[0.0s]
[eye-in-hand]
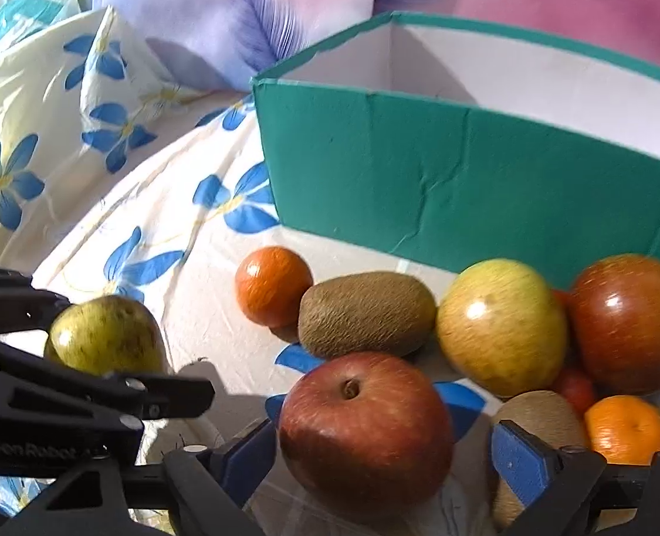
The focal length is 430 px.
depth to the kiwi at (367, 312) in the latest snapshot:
7.8 inches
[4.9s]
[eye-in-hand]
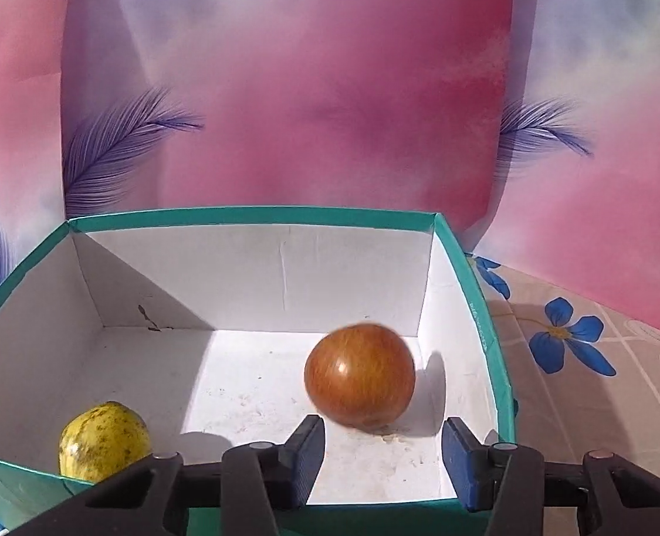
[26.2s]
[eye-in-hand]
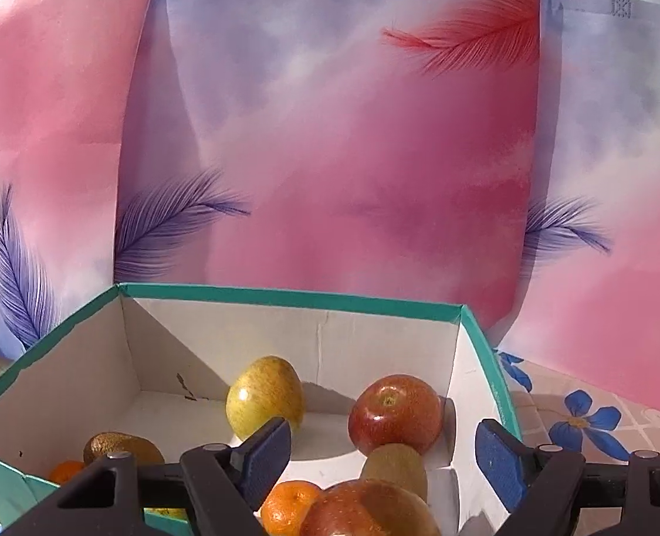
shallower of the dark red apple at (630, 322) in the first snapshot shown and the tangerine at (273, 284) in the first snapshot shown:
the dark red apple
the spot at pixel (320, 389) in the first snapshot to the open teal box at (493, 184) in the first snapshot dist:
5.0 inches
